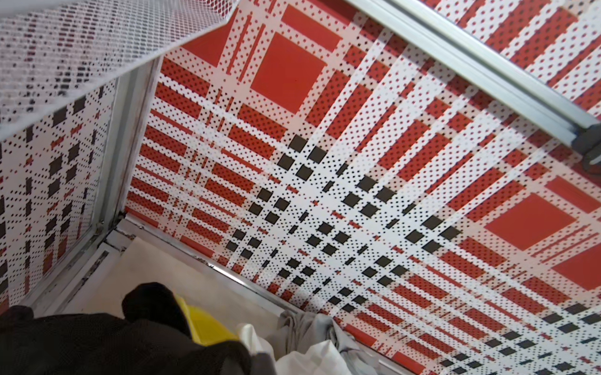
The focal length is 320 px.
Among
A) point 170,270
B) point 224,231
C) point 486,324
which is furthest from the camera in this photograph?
point 486,324

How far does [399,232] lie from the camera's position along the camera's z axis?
1.688ft

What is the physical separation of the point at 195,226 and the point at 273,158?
20.4 cm

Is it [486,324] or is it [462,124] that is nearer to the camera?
[462,124]

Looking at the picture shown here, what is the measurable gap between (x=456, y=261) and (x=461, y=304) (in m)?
0.097

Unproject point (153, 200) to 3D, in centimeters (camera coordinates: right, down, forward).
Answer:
(-25.9, 2.1, 52.5)

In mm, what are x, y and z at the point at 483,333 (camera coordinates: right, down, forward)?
(310, 240, 619)

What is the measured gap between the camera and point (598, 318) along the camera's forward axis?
0.557m

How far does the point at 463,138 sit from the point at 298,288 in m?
0.364

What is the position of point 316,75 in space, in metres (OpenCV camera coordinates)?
(0.015, -0.125, 0.393)

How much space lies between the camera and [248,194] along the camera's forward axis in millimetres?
503

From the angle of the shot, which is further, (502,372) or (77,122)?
(502,372)

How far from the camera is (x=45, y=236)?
1.235 ft

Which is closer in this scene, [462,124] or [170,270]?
[462,124]

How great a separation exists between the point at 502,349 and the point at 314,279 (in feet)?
1.143

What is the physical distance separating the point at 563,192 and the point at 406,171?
17.7 centimetres

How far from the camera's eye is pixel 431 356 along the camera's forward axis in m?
0.678

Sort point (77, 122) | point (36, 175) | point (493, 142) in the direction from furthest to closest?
1. point (493, 142)
2. point (77, 122)
3. point (36, 175)

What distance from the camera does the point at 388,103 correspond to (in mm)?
405

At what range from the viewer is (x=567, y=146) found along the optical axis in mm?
373

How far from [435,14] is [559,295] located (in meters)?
0.449

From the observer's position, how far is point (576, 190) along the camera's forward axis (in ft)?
1.450

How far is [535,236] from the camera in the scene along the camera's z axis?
489 mm
